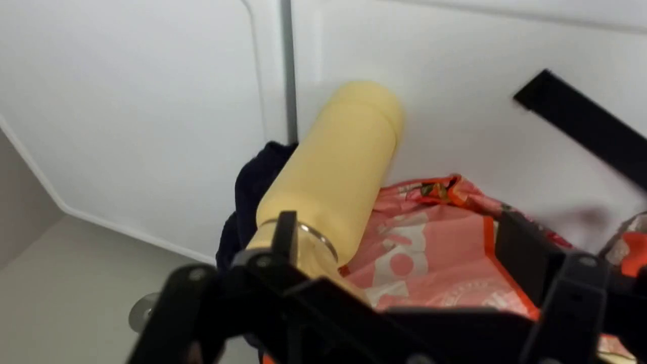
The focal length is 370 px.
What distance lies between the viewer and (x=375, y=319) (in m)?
0.084

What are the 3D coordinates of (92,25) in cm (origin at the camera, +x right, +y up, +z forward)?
(-31.8, 21.7, 50.6)

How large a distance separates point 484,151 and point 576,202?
12.1 cm

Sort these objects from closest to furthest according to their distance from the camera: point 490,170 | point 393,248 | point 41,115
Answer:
point 393,248 < point 490,170 < point 41,115

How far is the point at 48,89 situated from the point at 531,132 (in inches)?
29.58

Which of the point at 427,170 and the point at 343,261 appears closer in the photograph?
the point at 343,261

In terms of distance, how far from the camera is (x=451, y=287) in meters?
0.313

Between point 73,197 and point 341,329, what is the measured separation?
3.450 feet

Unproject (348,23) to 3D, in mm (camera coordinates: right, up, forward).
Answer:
(23, 163, 377)

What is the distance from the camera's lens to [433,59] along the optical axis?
36.9 centimetres

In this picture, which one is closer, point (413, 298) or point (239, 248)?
point (413, 298)

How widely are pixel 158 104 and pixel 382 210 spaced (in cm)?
37.4

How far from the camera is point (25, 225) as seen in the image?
1017 mm

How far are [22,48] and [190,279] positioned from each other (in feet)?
2.324

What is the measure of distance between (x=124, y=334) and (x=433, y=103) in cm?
87.3

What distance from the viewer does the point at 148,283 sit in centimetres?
94.6

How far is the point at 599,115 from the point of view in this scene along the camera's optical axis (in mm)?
347

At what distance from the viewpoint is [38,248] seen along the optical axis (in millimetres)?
1036

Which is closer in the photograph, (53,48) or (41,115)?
(53,48)

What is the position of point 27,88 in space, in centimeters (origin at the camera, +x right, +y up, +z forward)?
(-53.8, 17.3, 66.9)

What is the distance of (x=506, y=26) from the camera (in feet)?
1.075

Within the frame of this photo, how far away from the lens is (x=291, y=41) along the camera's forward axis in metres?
0.418

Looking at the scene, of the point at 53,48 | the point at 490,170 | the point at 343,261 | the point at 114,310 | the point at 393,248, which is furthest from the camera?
the point at 114,310
